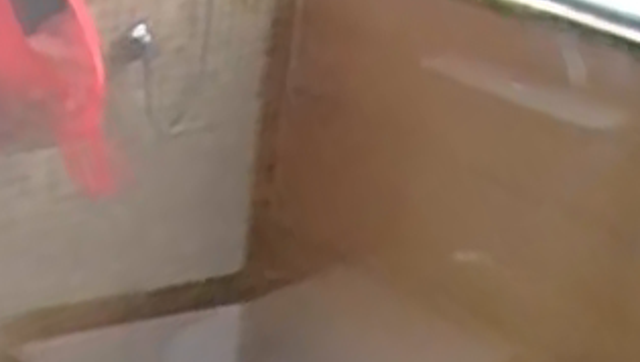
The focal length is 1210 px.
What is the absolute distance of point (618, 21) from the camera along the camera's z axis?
1.335 metres

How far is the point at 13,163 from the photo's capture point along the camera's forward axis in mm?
1503

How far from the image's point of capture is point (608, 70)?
1415 mm

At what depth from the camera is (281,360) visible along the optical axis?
1759 mm

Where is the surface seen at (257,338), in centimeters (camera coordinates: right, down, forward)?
(-8.8, 22.2, 173.0)

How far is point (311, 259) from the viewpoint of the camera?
172.4 centimetres

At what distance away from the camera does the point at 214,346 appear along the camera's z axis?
1.655m

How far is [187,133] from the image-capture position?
1.673 m

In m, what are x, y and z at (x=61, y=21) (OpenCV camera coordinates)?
(-0.295, -0.184, 1.415)

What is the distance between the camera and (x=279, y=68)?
5.747 ft

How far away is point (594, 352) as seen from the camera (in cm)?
145.3
